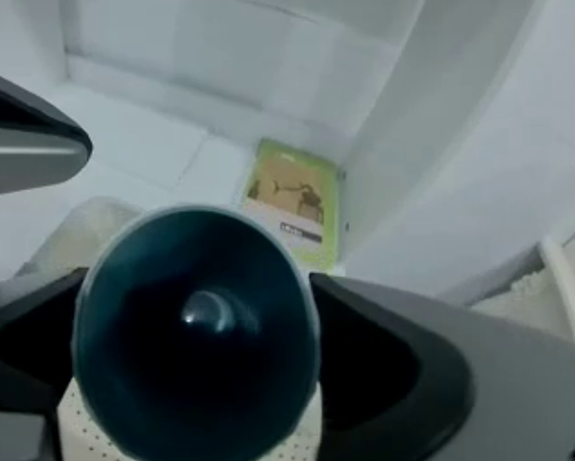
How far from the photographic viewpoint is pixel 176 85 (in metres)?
0.463

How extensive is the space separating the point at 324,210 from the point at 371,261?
0.363ft

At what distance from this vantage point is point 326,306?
0.091m

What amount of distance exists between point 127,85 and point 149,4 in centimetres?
19.0

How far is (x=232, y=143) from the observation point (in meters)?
0.534

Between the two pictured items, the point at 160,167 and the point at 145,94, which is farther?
the point at 145,94

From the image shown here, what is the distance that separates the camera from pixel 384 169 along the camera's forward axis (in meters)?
0.402

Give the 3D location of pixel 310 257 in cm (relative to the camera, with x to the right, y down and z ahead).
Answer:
(3.3, 3.9, 41.8)

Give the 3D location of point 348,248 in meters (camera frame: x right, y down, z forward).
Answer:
(0.094, 0.029, 0.451)

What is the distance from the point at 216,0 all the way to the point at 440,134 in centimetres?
40.3

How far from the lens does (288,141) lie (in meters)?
0.542

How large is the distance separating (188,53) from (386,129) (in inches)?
15.08

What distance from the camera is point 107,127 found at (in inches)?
16.63

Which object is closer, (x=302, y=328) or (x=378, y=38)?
(x=302, y=328)

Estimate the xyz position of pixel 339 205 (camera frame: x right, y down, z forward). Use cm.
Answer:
(9.1, -4.3, 50.2)

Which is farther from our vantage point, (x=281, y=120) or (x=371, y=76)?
(x=281, y=120)

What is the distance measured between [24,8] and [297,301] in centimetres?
62.9

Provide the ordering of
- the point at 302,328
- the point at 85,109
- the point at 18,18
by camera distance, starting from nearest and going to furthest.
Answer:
the point at 302,328 < the point at 18,18 < the point at 85,109

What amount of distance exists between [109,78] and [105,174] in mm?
268

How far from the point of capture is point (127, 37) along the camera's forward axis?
0.389m

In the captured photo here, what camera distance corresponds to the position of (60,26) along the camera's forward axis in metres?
0.335

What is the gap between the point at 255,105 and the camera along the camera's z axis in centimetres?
50.0

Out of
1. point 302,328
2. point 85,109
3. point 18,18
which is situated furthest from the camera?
point 85,109
